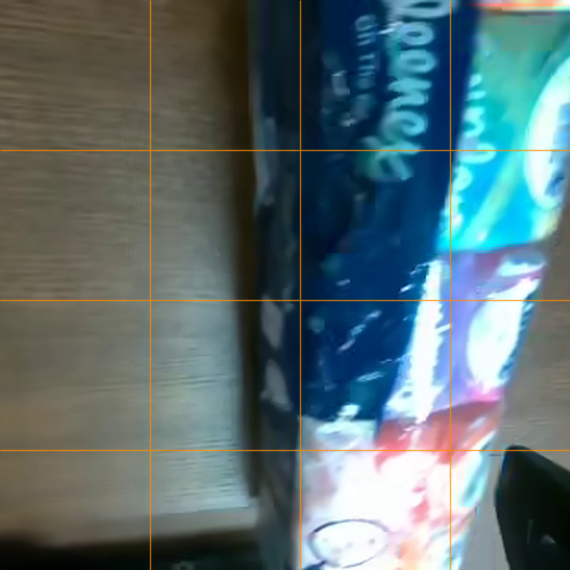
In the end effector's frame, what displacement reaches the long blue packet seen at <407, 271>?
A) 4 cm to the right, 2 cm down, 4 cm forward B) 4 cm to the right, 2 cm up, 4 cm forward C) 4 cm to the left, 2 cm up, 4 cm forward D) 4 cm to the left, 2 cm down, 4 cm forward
B
